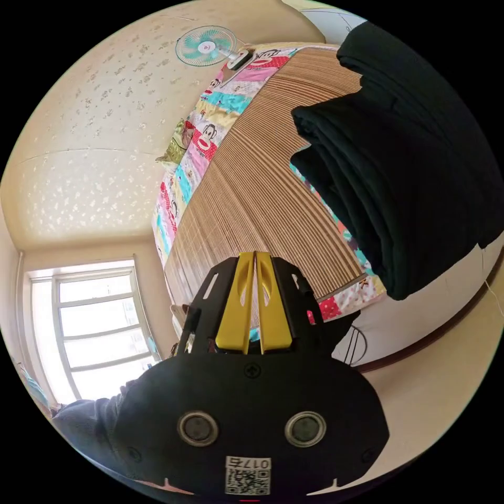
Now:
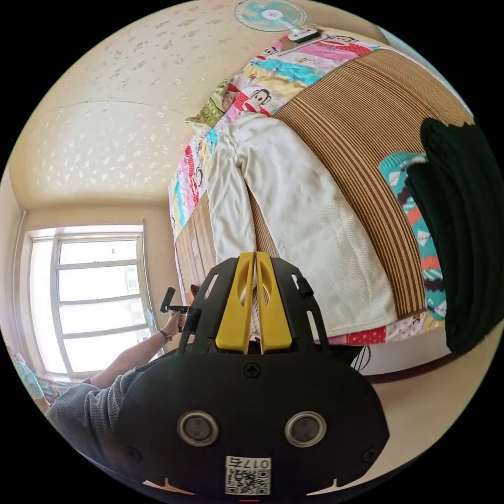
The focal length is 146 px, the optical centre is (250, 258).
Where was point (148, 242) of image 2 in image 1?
[140, 275]
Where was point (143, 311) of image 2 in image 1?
[144, 339]
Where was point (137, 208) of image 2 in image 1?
[126, 244]
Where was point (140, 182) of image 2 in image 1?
[126, 220]
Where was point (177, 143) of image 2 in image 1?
[152, 181]
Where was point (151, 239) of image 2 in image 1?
[142, 271]
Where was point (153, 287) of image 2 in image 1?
[151, 316]
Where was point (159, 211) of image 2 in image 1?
[146, 245]
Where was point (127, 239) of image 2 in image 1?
[120, 274]
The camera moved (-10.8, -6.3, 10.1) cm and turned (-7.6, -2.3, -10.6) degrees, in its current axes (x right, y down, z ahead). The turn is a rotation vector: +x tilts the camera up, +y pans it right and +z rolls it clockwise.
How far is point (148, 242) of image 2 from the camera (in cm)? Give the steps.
In image 1: (140, 275)
Lens distortion: too large to triangulate
Depth ≈ 154.1 cm
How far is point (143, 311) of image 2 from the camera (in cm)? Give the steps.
In image 1: (144, 339)
Lens distortion: too large to triangulate
Depth ≈ 145.2 cm
